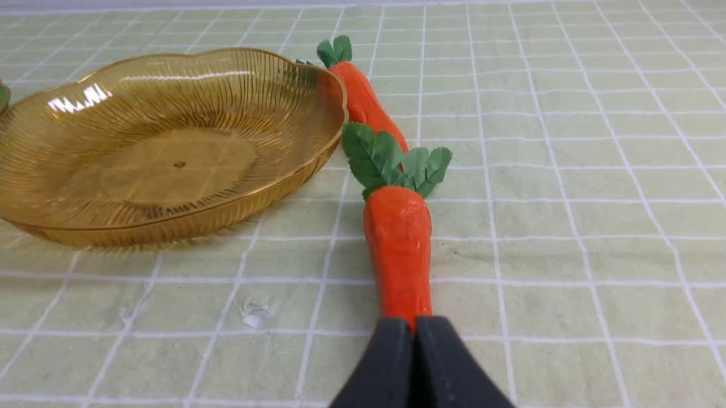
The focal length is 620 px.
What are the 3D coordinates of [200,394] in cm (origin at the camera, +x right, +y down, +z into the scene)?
(-7.5, 8.8, 29.2)

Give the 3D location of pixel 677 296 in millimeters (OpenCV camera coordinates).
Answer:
(164, 48, 319)

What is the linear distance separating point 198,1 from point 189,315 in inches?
21.11

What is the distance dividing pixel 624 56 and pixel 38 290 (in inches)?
20.17

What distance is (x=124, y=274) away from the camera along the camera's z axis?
0.365 m

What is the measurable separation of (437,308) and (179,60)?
312 mm

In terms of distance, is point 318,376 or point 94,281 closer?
point 318,376

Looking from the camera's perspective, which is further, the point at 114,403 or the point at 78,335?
the point at 78,335

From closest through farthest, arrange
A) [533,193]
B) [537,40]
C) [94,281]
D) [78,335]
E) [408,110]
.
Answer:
[78,335] → [94,281] → [533,193] → [408,110] → [537,40]

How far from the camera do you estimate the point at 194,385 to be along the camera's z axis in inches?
11.69

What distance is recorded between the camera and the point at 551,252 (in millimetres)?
354

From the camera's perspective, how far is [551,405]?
27.1cm

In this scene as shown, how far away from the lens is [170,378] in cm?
30.1

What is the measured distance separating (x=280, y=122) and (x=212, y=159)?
0.061 m

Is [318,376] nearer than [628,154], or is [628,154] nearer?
[318,376]

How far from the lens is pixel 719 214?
373mm

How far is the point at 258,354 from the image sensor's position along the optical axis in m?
0.309

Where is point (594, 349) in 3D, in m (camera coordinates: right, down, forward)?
(0.111, 0.070, 0.294)

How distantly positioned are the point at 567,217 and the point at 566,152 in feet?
0.267

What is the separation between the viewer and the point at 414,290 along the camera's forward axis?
0.300 meters

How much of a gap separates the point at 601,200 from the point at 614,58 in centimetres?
23.8

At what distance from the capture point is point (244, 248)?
37.8 centimetres

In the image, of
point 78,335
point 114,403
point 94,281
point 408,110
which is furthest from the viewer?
point 408,110
